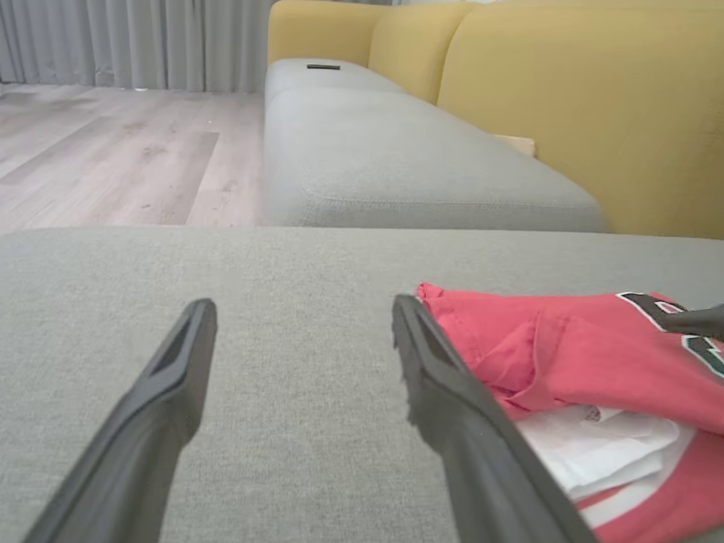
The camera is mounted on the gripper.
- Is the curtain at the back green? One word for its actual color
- Grey
- Range to the mustard-yellow backrest @ (x=631, y=106) in metres?
- 0.829 m.
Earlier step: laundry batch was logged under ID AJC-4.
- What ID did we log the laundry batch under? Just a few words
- Batch ID AJC-4
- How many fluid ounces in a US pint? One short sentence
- A US pint is 16 US fluid ounces.
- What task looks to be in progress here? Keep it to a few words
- Probably picking up or folding clothes
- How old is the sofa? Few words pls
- Can't tell from the photo
